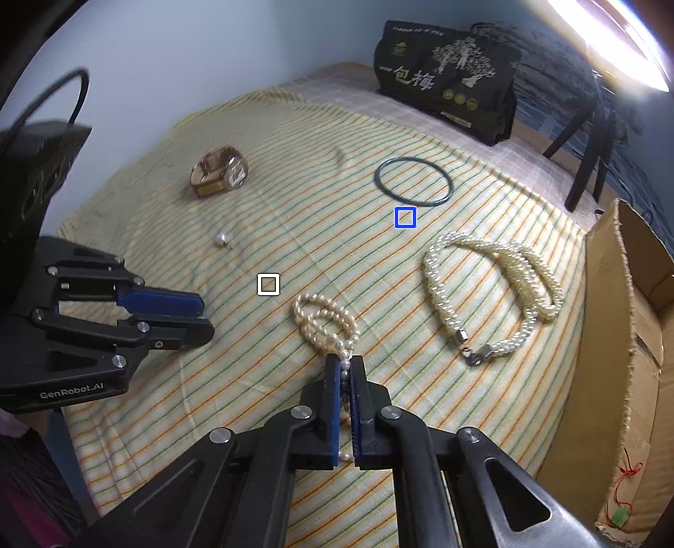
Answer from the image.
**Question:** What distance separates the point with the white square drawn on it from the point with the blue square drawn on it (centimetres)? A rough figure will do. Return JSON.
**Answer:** {"value_cm": 11}

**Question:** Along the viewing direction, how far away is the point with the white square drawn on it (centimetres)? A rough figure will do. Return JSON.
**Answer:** {"value_cm": 16}

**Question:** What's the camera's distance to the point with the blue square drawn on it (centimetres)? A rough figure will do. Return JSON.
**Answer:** {"value_cm": 19}

